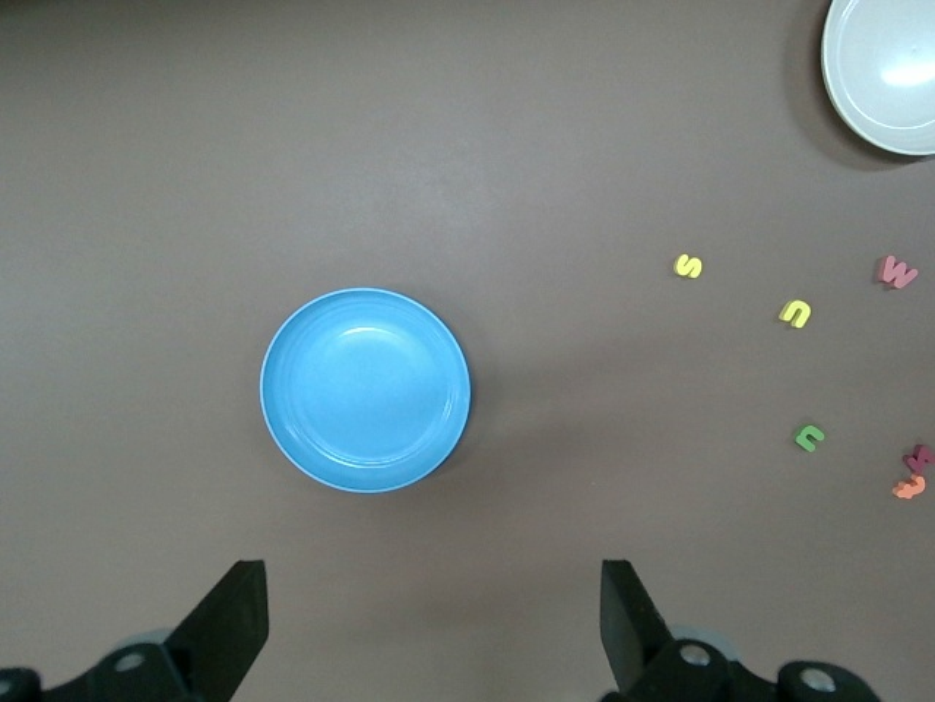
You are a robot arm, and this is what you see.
<question>to point at the blue plate at (365,383) how must the gripper move in left right and up down
(Unit: inches) Use signs: + is right and up.</question>
<answer>(-3.7, 0.1)</answer>
<question>How far should the end effector advance along its axis to be level with the blue plate at (365,383) in inches?</question>
<answer>15.3</answer>
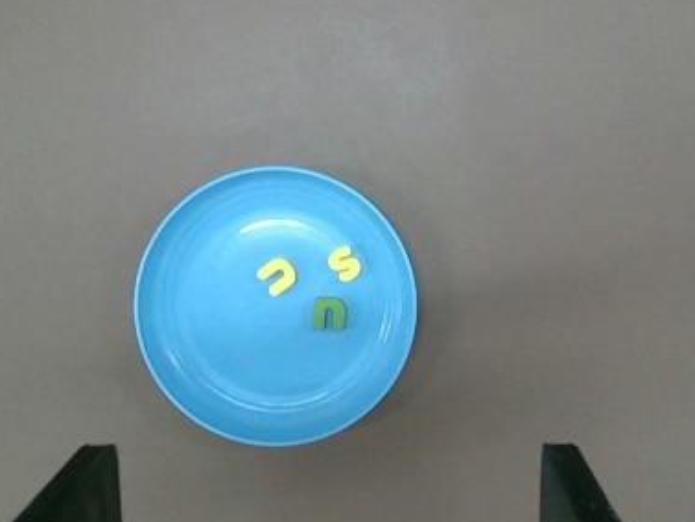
<question>How far should the end effector advance along its axis to be level with the blue plate at (275,290) in inches?</question>
<answer>13.7</answer>
